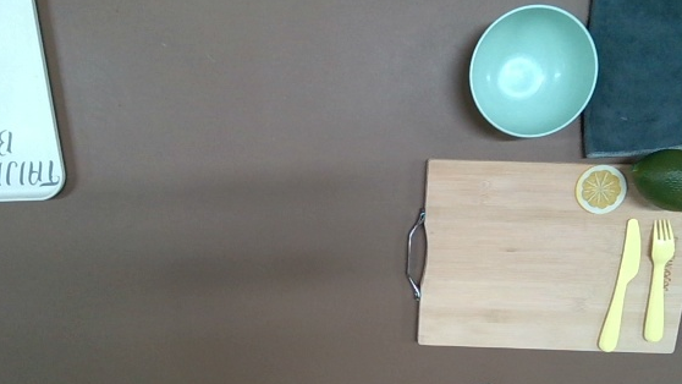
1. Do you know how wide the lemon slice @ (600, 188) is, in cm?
5.9 centimetres
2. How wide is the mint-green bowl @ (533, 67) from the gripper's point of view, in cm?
13.2 centimetres
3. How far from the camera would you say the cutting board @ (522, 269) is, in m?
0.581 metres
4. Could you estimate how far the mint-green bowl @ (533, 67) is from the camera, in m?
0.530 metres
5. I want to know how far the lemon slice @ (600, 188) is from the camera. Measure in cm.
55.5 centimetres
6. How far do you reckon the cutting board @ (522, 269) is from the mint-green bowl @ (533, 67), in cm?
23.8 centimetres
